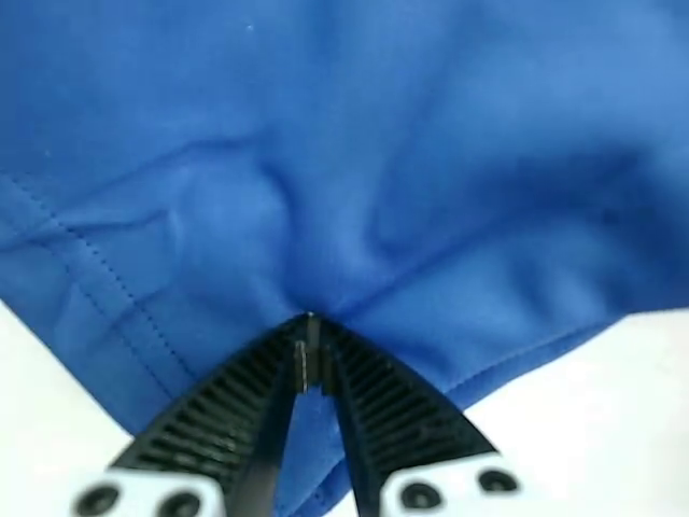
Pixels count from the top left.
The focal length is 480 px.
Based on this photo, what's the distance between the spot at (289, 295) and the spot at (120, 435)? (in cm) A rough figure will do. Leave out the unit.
7
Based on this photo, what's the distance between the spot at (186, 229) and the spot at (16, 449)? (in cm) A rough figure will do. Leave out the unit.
9
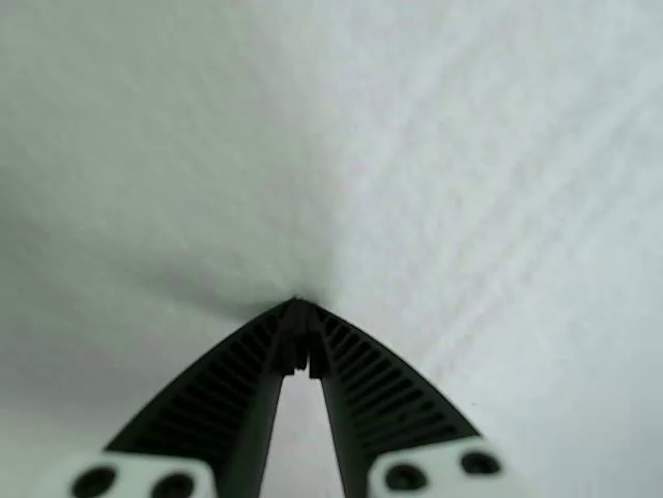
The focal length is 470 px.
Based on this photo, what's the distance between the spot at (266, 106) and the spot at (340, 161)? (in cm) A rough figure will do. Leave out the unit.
2
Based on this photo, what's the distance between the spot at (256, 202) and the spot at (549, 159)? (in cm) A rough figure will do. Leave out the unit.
8
